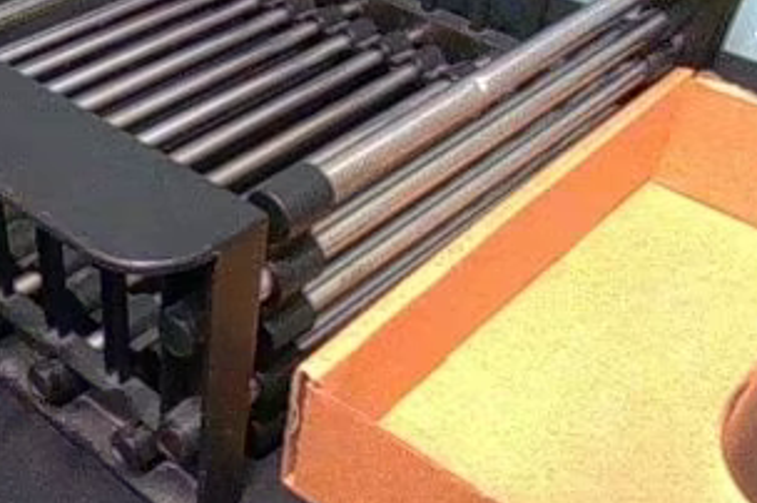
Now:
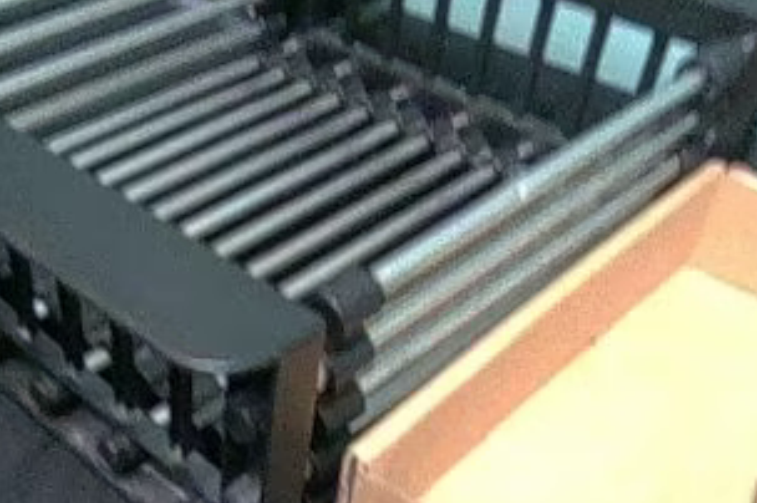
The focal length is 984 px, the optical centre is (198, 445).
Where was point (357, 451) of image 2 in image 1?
[306, 368]
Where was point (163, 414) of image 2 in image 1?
[99, 339]
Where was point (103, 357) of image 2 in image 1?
[33, 279]
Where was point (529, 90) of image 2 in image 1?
[485, 5]
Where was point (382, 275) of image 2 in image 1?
[330, 173]
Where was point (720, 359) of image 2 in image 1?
[688, 276]
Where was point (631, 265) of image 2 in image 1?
[596, 175]
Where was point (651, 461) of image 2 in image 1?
[618, 381]
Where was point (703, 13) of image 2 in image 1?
out of view
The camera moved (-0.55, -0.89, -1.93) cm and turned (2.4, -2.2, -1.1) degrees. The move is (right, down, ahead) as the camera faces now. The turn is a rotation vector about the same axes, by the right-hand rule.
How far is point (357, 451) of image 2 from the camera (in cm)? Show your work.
Same point in image 1: (306, 368)
Lens distortion: small
Corrected for the turn = (306, 368) rotated by (-2.4, 2.2, 1.1) degrees = (345, 412)
Disparity in y = 412 − 451 = -39 px
Pixels from centre = 412 − 445 = -33 px
Depth = (focal length × move down − pixels from centre × move ahead) ÷ disparity = (984 × (-0.89) − (-33) × (-1.93)) ÷ (-39) = (-875.76 − 63.69) ÷ (-39) = -939.45 ÷ (-39) = 24.1 cm
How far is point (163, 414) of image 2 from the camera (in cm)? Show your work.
Same point in image 1: (99, 339)
Lens distortion: small
Corrected for the turn = (99, 339) rotated by (-2.4, 2.2, 1.1) degrees = (139, 379)
Disparity in y = 379 − 414 = -35 px
Pixels from centre = 379 − 445 = -66 px
Depth = (focal length × move down − pixels from centre × move ahead) ÷ disparity = (984 × (-0.89) − (-66) × (-1.93)) ÷ (-35) = (-875.76 − 127.38) ÷ (-35) = -1003.14 ÷ (-35) = 28.7 cm
